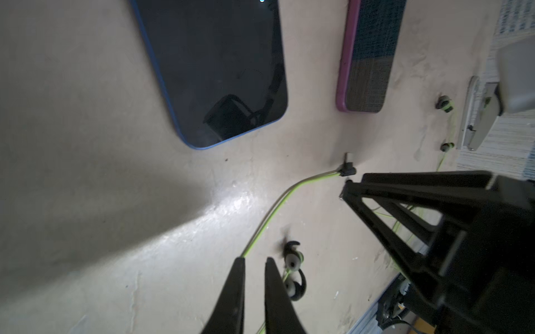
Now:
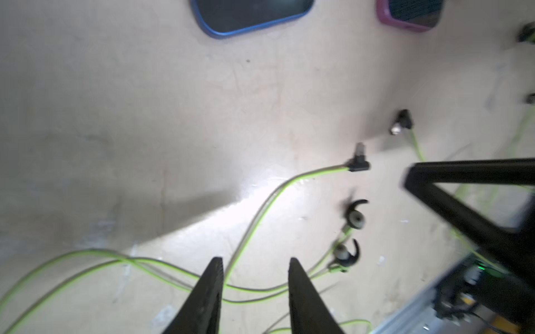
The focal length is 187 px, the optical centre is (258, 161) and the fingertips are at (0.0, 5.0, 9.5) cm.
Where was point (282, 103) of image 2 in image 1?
[256, 187]
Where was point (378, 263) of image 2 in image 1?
[334, 297]
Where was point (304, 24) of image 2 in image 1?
[277, 124]
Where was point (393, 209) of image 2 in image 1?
[346, 249]
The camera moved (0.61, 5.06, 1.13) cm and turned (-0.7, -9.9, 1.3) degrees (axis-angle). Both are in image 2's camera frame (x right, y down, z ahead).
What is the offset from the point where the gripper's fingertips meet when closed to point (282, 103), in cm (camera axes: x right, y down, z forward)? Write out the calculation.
In image 1: (256, 187)
Lens distortion: small
Corrected for the turn = (256, 187) rotated by (0.7, 9.9, -1.3) degrees = (289, 185)
Parallax in y = 185 − 103 = 82 px
Pixels from centre = 185 − 161 = 24 px
Depth = (focal length × move down − pixels from centre × move ahead) ÷ parallax = (187 × 5.06 − 24 × 1.13) ÷ 82 = (946.22 − 27.12) ÷ 82 = 919.1 ÷ 82 = 11.2 cm
Right of the camera ≈ 1.4 cm
Down from the camera ≈ -3.3 cm
Offset = (right, down, depth) − fingertips = (1.4, -3.3, 11.2) − (0.0, 5.0, 9.5) = (1.4, -8.3, 1.7) cm
Between the fingers? no
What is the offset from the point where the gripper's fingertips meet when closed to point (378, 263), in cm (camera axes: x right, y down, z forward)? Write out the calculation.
In image 1: (334, 297)
Lens distortion: small, but non-square pixels can throw off triangulation
Estimated depth ≈ 21.1 cm
Right of the camera ≈ 13.6 cm
Down from the camera ≈ 10.7 cm
Offset = (right, down, depth) − fingertips = (13.6, 10.7, 21.1) − (0.0, 5.0, 9.5) = (13.6, 5.7, 11.6) cm
Between the fingers? no
